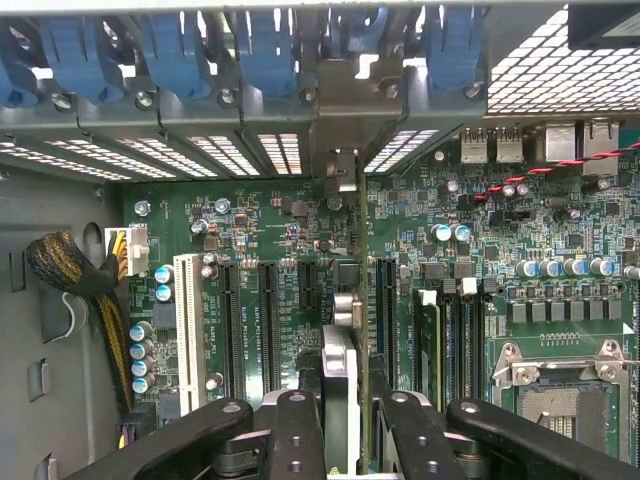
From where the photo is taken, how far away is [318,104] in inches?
3.91

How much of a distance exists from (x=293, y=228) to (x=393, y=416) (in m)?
0.124

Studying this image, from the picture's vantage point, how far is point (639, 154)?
0.211 m

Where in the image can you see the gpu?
(340, 371)

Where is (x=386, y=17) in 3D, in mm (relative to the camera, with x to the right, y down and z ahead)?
(15, -50, 86)

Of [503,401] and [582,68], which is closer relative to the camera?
[582,68]

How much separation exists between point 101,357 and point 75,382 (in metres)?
0.021

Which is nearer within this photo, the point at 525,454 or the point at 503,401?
the point at 525,454

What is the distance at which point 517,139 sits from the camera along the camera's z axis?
7.57 inches

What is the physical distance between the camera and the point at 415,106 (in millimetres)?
100

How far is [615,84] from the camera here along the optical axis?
139mm

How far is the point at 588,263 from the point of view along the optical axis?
0.212 metres

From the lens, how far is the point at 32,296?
14.8cm

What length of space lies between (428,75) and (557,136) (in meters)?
0.123

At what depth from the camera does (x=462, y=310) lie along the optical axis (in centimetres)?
20.8

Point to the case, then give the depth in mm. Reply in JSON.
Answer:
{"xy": [561, 75], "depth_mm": 129}

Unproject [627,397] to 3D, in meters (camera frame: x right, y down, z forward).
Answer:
(0.169, 0.084, 0.214)

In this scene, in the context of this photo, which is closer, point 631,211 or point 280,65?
point 280,65

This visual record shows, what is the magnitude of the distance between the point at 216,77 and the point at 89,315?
0.465 feet
